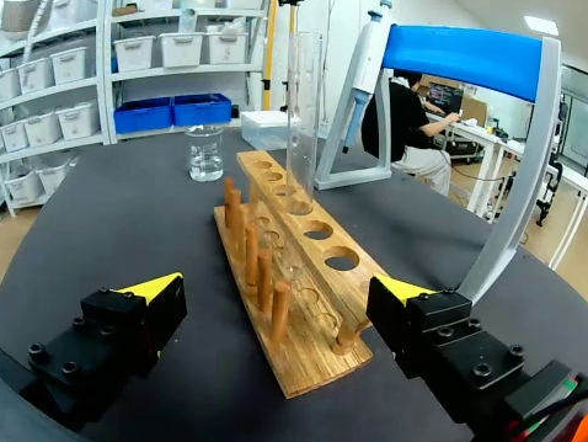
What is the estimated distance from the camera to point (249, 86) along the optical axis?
2059 mm

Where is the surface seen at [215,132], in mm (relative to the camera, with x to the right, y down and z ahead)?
(-123, -139, 380)

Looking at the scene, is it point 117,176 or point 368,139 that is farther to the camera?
point 368,139

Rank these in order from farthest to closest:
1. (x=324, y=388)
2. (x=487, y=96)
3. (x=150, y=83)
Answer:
(x=487, y=96), (x=150, y=83), (x=324, y=388)

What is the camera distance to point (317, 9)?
1933 millimetres

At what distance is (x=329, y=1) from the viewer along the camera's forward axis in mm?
1923

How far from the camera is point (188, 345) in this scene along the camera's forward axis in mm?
176

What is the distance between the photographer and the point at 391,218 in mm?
355

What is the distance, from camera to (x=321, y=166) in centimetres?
40.7

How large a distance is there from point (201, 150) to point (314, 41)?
0.991 feet

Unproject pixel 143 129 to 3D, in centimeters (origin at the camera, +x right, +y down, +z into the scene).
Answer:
(-101.7, -59.0, 145.9)

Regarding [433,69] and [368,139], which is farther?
[368,139]

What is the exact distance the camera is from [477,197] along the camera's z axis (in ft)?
4.843

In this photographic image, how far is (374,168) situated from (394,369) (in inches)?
15.04

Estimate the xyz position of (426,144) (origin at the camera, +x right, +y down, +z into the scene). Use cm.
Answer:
(90.2, -48.5, 153.6)

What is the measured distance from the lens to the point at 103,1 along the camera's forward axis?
85.5cm

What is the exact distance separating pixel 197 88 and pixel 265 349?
232.9 cm

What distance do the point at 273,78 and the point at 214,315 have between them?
7.793ft

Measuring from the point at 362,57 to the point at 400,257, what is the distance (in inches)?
10.07

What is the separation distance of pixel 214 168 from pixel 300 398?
0.362 metres

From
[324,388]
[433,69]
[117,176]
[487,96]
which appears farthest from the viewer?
[487,96]

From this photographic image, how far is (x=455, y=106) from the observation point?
163.0 cm

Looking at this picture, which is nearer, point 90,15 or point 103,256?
point 103,256
